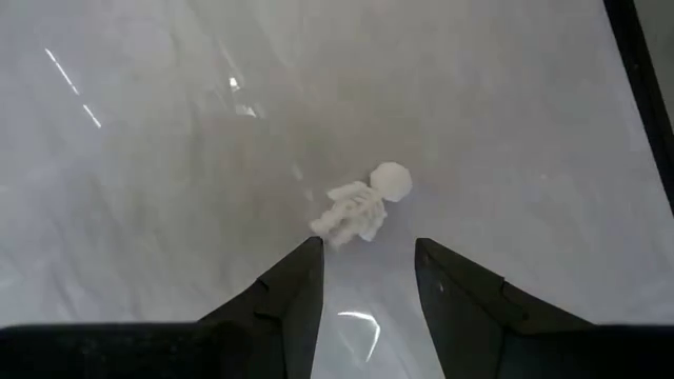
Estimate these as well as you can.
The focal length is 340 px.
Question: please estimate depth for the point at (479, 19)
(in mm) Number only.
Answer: 123

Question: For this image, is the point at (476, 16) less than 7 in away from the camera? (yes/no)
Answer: yes

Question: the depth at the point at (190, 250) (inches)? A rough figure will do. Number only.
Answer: 4

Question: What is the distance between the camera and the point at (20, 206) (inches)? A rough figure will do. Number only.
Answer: 4

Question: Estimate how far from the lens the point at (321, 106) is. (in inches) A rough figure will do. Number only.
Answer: 4

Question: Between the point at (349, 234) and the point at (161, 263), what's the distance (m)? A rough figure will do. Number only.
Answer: 0.06

